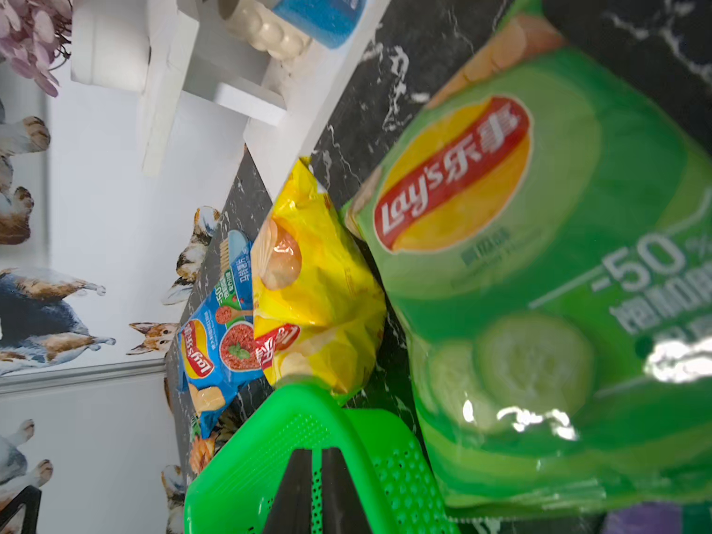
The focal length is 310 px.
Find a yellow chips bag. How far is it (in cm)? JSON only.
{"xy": [319, 306], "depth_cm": 25.8}
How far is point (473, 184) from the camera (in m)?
0.140
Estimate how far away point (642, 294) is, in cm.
9.6
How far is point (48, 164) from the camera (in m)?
0.451
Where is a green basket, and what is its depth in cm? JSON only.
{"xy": [388, 449], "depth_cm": 21.5}
